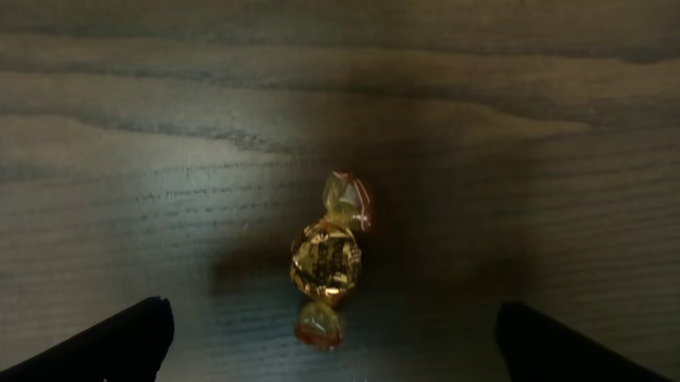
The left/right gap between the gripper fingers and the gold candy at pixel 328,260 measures 3 millimetres left.
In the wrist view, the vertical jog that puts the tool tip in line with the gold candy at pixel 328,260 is 7 millimetres up.
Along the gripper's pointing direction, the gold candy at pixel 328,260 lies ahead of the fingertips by 9 millimetres.
